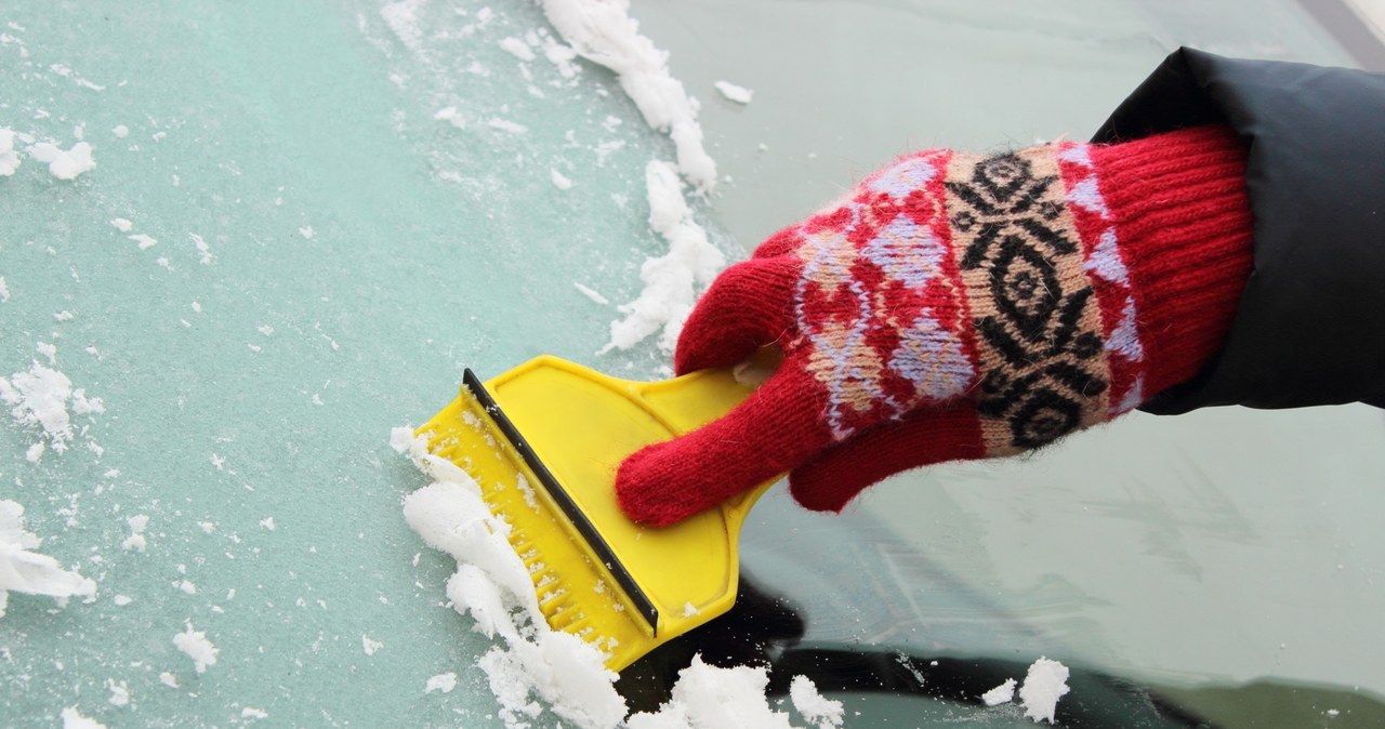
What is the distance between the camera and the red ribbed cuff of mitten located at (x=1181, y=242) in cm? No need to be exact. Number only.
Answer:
55
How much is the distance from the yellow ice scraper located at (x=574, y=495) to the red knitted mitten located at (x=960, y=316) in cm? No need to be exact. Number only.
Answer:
14
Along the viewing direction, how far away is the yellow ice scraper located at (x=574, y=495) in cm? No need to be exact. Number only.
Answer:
59
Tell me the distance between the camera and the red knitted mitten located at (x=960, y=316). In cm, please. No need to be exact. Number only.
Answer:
55
